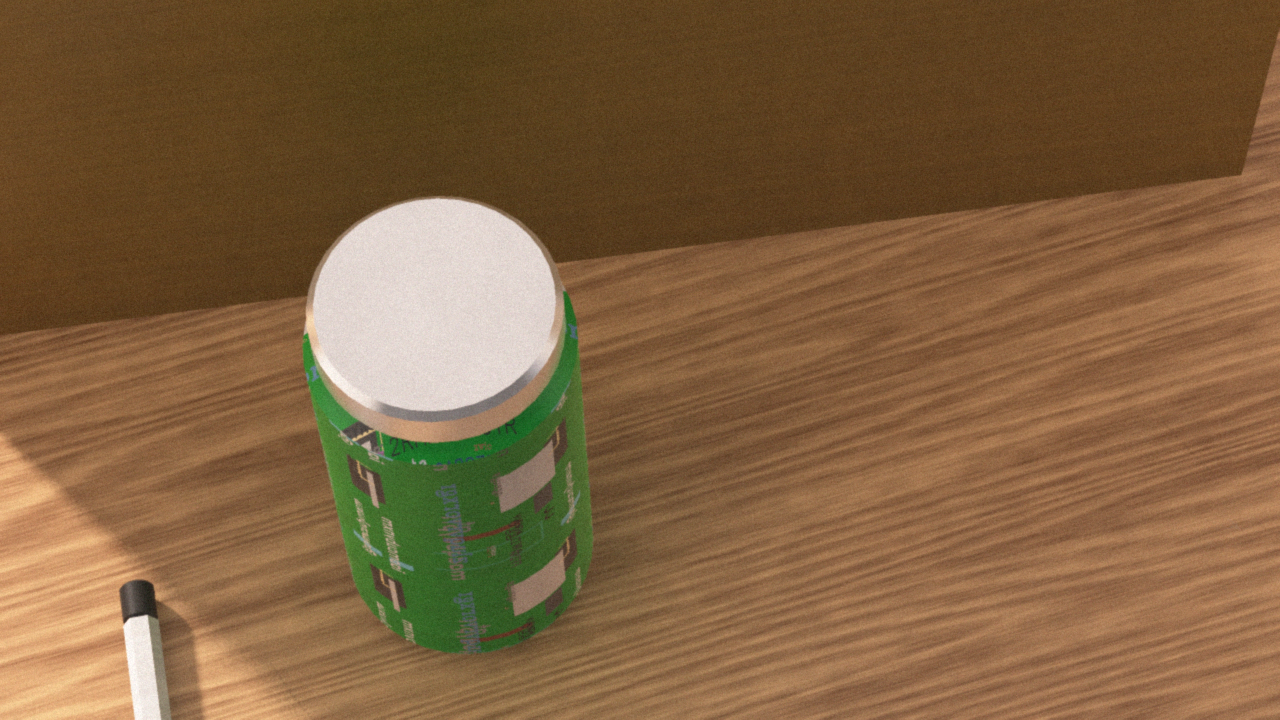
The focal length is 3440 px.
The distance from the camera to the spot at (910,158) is 1.00 m.
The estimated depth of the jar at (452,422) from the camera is 0.84 m.
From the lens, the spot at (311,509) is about 0.98 m away.
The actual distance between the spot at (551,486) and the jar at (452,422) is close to 0.06 m.
